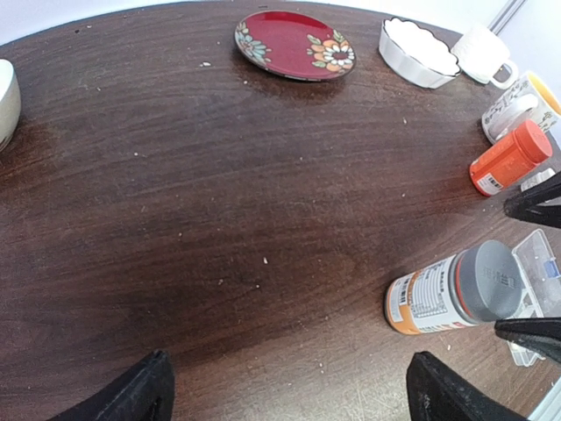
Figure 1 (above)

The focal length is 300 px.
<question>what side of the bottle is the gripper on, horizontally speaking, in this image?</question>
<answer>left</answer>
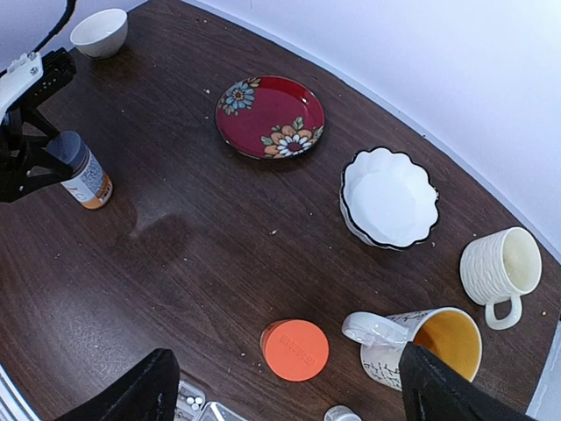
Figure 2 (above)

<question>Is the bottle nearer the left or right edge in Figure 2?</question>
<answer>left</answer>
